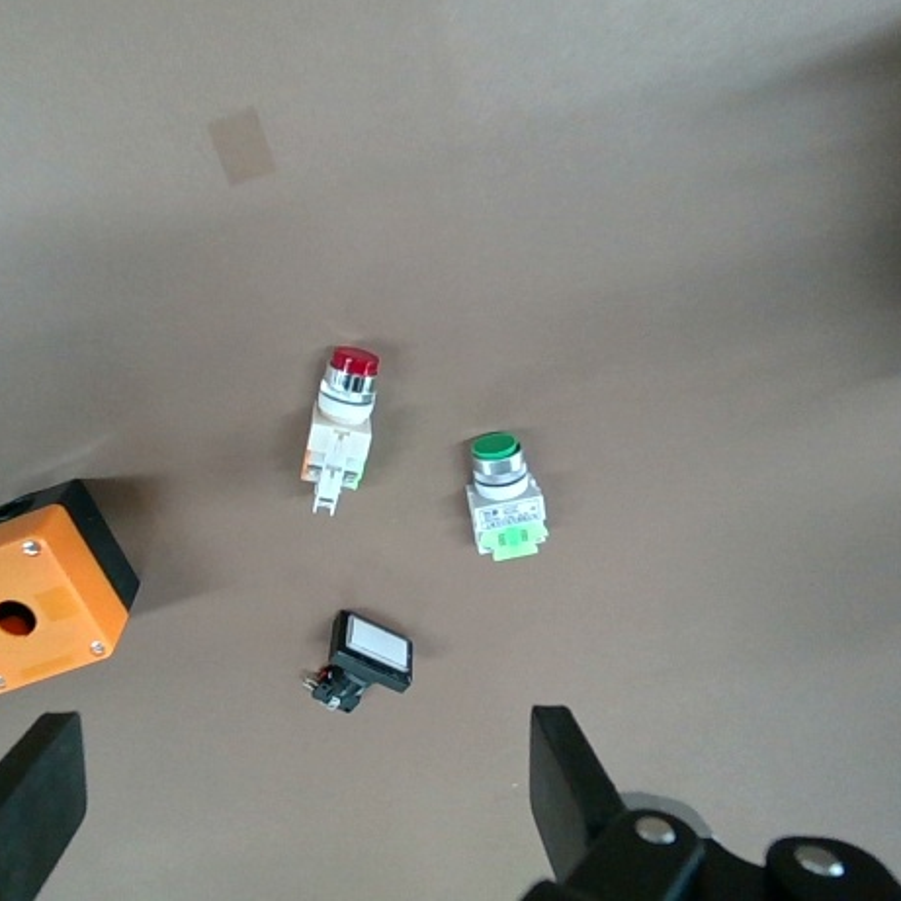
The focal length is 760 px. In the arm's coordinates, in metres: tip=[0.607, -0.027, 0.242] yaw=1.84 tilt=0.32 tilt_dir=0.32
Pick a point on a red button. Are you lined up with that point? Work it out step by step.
Red button: at (356, 362)
Where the gripper would land: (329, 386)
Gap right in the image ≈ 0.014 m
Gap up in the image ≈ 0.011 m
Image right, in the arm's axes = (cos(yaw), sin(yaw)) = (cos(1.84), sin(1.84)) = (-0.266, 0.964)
Image up, in the arm's axes = (-sin(yaw), cos(yaw)) = (-0.964, -0.266)
Move = gap right × image right + gap up × image up = 0.014 × (-0.266, 0.964) + 0.011 × (-0.964, -0.266) = (-0.014, 0.011) m
New position = tip + move = (0.607, -0.027) + (-0.014, 0.011) = (0.593, -0.016) m
Length of the move = √((-0.014)² + 0.011²) = 0.018 m
Lined up (within 0.02 m)? 0.018 < 0.02, so yes
